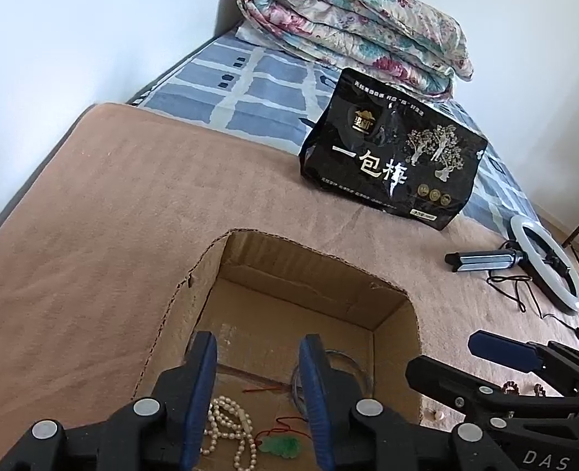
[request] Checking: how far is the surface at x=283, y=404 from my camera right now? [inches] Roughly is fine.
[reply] ~9 in
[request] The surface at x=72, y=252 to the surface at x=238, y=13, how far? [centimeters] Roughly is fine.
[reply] ~114 cm
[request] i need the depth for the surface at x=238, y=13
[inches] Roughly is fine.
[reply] ~41 in
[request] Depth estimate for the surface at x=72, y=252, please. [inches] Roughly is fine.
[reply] ~10 in
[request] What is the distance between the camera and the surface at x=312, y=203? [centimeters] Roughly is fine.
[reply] ~41 cm
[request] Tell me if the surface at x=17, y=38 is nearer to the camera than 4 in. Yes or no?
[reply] No
